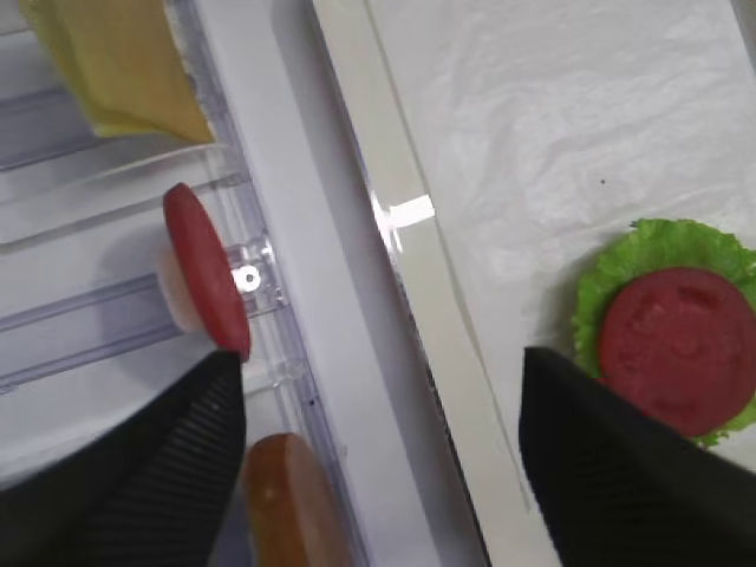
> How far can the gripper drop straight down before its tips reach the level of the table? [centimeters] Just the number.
18.9
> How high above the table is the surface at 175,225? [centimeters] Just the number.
8.1
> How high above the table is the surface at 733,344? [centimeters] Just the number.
2.4
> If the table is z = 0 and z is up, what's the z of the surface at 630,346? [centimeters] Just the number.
2.6
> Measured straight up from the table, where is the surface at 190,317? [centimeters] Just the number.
6.3
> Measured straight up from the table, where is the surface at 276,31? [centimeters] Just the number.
0.0
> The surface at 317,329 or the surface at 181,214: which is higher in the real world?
surface at 181,214
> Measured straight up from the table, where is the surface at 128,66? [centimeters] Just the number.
7.4
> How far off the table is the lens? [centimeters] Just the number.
31.1
